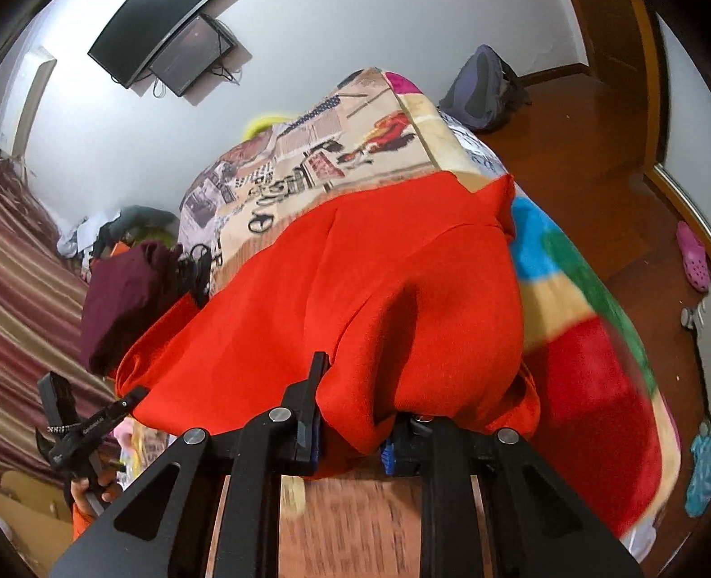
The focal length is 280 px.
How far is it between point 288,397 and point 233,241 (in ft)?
1.30

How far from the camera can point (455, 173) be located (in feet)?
0.96

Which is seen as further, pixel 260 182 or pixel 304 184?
pixel 260 182

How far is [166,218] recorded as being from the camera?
149.6cm

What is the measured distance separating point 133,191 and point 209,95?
2.756ft

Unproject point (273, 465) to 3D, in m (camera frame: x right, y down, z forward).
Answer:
(-0.021, 0.045, 0.059)

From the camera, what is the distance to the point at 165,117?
1.04 m

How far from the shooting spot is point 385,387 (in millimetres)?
80

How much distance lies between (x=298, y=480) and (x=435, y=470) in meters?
0.14

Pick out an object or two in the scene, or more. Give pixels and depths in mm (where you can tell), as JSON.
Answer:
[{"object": "wood floor", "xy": [580, 144]}, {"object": "backpack", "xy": [480, 89], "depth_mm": 923}, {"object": "pink shoe", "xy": [692, 256]}]

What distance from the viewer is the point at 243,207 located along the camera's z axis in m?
0.49

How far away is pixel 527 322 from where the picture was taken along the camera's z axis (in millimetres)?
154

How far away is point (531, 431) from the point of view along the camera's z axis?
0.10 m

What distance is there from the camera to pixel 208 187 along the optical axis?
26.84 inches

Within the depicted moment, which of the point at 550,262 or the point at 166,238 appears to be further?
the point at 166,238

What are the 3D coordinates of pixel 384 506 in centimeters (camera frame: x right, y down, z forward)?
(1.9, 13.2, 13.1)

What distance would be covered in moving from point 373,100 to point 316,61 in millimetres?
851
